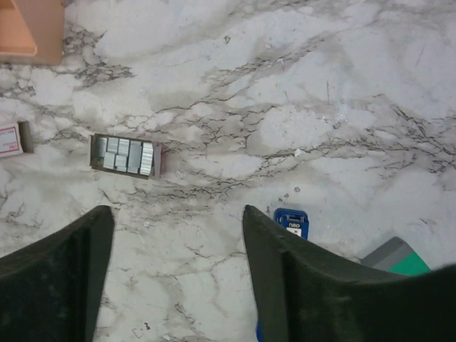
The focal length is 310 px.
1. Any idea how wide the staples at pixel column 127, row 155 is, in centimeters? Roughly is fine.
Roughly 4 centimeters.
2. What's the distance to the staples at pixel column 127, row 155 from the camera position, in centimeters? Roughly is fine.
I'd estimate 33 centimeters.
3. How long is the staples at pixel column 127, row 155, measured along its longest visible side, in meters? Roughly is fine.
About 0.08 meters, I think.
